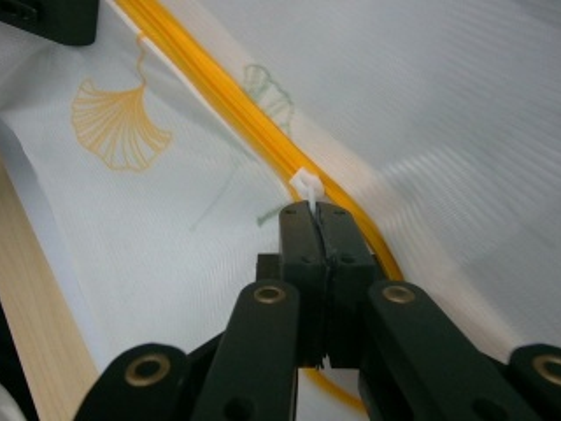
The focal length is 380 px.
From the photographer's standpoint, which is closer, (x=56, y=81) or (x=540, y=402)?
(x=540, y=402)

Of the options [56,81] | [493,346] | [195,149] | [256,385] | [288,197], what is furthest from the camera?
[56,81]

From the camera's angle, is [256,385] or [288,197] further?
[288,197]

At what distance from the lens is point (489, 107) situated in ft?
0.426

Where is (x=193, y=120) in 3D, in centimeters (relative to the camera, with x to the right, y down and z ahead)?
(-3.8, -3.9, 16.6)

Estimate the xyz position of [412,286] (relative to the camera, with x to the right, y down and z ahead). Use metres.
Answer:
(0.025, 0.014, 0.071)

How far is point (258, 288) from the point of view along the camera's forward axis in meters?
0.071

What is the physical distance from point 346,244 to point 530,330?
0.198 feet

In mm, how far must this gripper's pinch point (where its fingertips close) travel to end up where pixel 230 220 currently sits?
38

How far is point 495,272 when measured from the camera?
0.366 feet

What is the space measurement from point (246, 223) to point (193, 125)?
5.8 cm

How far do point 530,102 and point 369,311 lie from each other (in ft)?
0.341

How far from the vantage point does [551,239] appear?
4.28 inches

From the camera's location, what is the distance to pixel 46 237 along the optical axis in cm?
18.3

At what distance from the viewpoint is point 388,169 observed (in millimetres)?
135

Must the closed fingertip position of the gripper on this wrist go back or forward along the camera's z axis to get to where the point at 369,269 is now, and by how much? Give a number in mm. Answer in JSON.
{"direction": "back", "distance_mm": 38}

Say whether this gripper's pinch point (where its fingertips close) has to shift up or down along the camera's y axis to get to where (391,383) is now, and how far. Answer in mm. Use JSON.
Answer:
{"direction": "down", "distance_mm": 24}

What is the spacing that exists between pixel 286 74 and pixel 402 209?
0.078 meters

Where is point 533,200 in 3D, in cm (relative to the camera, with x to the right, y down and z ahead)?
(7.6, -0.3, 11.4)

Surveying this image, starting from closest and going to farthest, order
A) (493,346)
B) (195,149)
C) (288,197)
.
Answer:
(493,346)
(288,197)
(195,149)

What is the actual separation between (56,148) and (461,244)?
0.187m

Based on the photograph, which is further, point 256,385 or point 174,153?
point 174,153

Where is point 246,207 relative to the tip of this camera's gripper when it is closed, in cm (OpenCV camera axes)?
(-2.1, -0.7, 2.5)

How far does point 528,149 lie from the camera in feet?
0.395

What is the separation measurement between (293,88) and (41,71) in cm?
12.8

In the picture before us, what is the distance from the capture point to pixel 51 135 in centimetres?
19.1

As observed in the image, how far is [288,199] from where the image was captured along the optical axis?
13.1 cm
